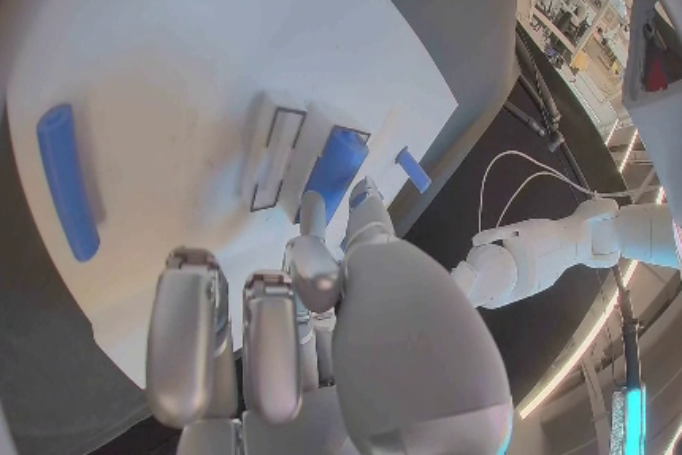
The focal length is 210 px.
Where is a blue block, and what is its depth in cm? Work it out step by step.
Pixel: (338, 167)
Edges: (316, 164), (351, 182)
Size in the image = √((351 − 316)² + (182 − 164)²) = 39 px
Physical size ≈ 2.4 cm
Depth = focal length × physical size / size in the image = 210 × 2.4 / 39 = 12.9 cm
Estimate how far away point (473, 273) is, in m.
0.301
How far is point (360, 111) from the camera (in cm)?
14.4
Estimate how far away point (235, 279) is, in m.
0.175
